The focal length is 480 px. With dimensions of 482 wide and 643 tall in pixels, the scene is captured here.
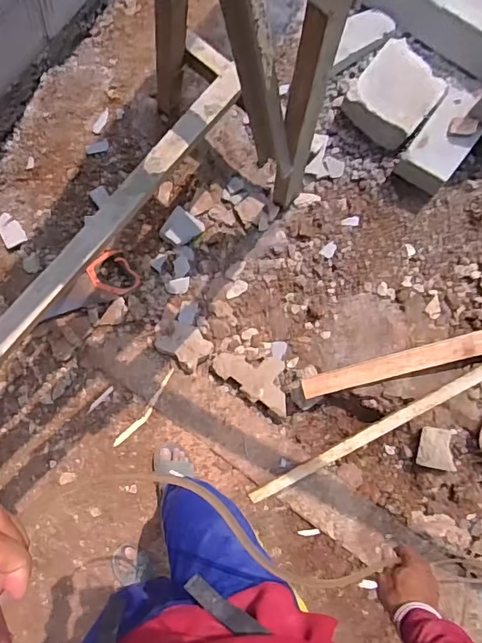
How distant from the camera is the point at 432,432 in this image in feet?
4.727

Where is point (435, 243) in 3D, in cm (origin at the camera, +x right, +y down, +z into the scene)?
(51.6, -18.4, 154.0)

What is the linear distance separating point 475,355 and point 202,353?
0.718 meters

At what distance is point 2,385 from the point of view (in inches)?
53.64

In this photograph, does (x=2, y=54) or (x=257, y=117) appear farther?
(x=2, y=54)

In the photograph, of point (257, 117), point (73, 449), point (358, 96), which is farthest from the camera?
point (358, 96)

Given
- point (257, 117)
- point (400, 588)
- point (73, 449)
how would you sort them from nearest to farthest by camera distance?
point (400, 588)
point (257, 117)
point (73, 449)

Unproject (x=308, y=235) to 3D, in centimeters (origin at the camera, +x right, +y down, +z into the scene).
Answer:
(17.2, -22.2, 153.4)

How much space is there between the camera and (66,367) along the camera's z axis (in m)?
1.427

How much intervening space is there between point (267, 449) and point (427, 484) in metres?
0.460

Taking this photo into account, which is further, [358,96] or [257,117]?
[358,96]

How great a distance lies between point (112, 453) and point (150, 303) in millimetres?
486

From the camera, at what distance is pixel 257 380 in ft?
4.722

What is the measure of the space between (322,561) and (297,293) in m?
0.799

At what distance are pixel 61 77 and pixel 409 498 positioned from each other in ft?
5.603

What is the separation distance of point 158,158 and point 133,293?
1.401 ft

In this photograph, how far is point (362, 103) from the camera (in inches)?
57.86

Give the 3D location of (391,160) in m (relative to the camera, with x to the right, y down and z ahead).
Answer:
(0.396, -0.422, 1.582)

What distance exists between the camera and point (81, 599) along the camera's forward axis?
3.897 ft

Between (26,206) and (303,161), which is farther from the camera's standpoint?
(26,206)

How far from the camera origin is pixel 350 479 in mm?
1475

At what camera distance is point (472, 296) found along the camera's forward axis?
149.4 cm

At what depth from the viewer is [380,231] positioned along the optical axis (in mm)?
1566
